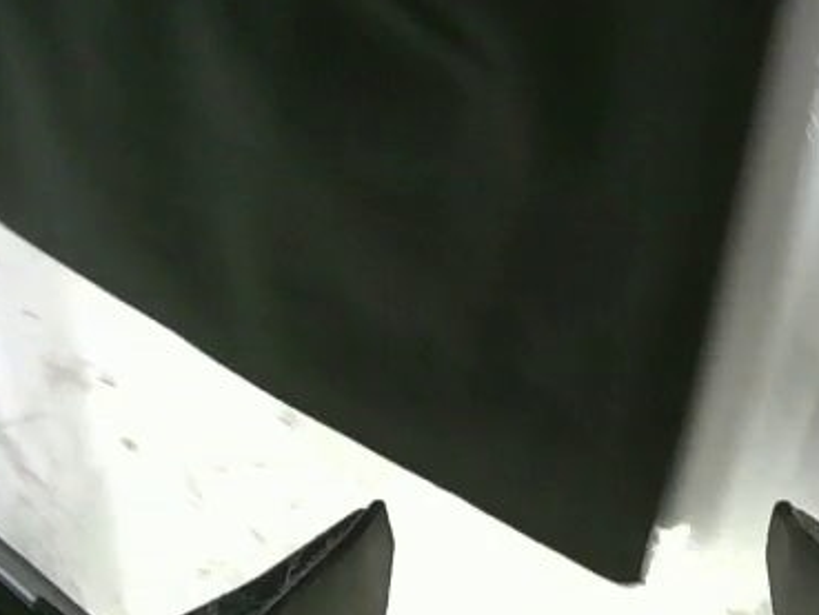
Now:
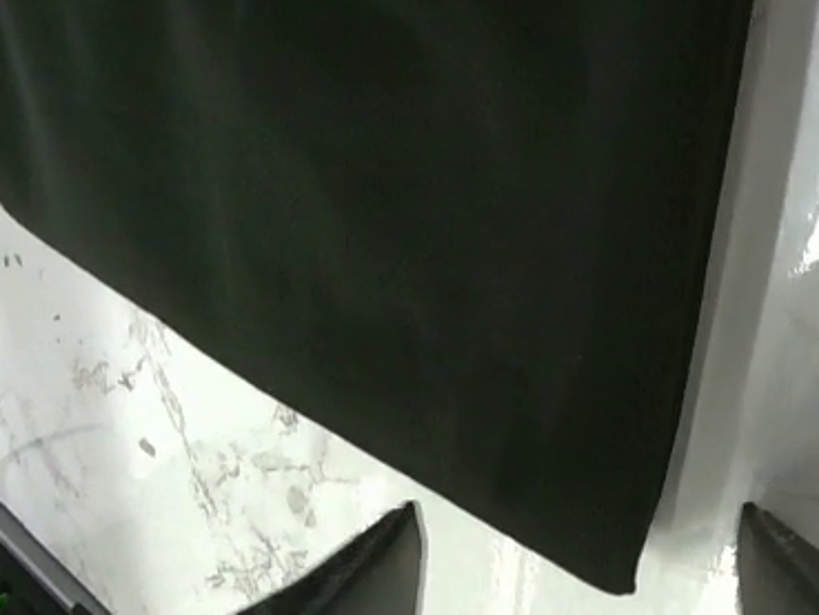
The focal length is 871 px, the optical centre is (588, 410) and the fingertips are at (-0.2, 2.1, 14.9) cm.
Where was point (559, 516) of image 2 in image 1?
[572, 512]
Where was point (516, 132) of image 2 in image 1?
[543, 171]
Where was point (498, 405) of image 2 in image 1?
[516, 413]
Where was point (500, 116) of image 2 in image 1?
[528, 156]
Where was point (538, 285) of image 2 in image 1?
[559, 307]
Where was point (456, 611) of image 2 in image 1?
[459, 598]
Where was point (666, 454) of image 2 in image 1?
[670, 460]
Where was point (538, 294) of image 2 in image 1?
[559, 315]
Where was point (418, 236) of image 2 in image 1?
[440, 259]
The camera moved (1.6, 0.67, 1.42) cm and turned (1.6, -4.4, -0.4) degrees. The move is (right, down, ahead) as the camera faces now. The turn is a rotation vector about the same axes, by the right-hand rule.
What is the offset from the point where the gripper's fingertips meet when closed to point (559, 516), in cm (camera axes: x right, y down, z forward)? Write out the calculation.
Same point in image 1: (572, 512)
Lens distortion: small
With the camera's turn undone = (572, 512) rotated by (-1.6, 4.4, 0.4) degrees = (638, 537)
Disparity in x = 638 - 559 = 79 px
Pixels from centre = 638 - 588 = 50 px
Depth = (focal length * move right - pixels from centre * move ahead) / disparity = (871 * 1.6 - 50 * 1.42) / 79 = (1393.6 - 71) / 79 = 1322.6 / 79 = 16.7 cm
Right of the camera = (x - centre x) * depth / focal length = (559 - 588) * 16.7 / 871 = -0.6 cm
Down from the camera = (y - centre y) * depth / focal length = (516 - 410) * 16.7 / 871 = 2.0 cm
From the fingertips = (right, down, depth) - fingertips = (-0.6, 2.0, 16.7) - (-0.2, 2.1, 14.9) = (-0.4, -0.1, 1.8) cm
Between the fingers? maybe
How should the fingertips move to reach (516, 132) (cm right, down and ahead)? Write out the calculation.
Same point in image 1: (543, 171)
Lens distortion: small
With the camera's turn undone = (543, 171) rotated by (-1.6, 4.4, 0.4) degrees = (612, 197)
Disparity in x = 612 - 516 = 96 px
Pixels from centre = 612 - 588 = 24 px
Depth = (focal length * move right - pixels from centre * move ahead) / disparity = (871 * 1.6 - 24 * 1.42) / 96 = (1393.6 - 34.08) / 96 = 1359.52 / 96 = 14.2 cm
Right of the camera = (x - centre x) * depth / focal length = (516 - 588) * 14.2 / 871 = -1.2 cm
Down from the camera = (y - centre y) * depth / focal length = (132 - 410) * 14.2 / 871 = -4.5 cm
From the fingertips = (right, down, depth) - fingertips = (-1.2, -4.5, 14.2) - (-0.2, 2.1, 14.9) = (-1.0, -6.6, -0.7) cm
Between the fingers? no
